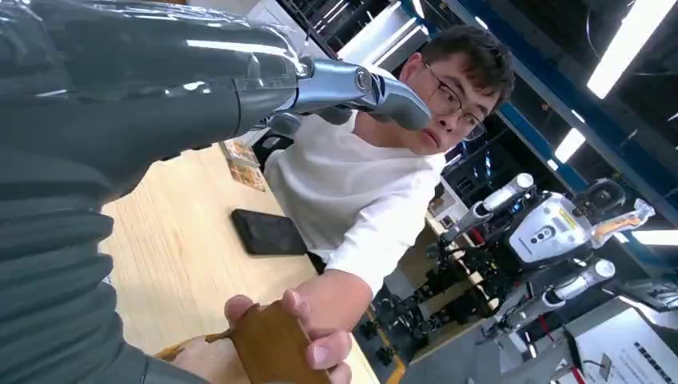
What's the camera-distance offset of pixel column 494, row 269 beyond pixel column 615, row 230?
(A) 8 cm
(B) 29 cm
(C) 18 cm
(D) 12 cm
B
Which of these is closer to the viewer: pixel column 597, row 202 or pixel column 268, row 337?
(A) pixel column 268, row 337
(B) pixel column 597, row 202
A
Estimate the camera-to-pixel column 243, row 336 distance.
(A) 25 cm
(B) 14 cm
A
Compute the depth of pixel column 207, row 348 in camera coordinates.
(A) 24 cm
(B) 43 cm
A
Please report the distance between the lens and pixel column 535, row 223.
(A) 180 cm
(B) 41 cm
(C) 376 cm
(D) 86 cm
A
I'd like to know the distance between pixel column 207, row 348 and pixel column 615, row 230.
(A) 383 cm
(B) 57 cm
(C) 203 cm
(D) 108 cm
C
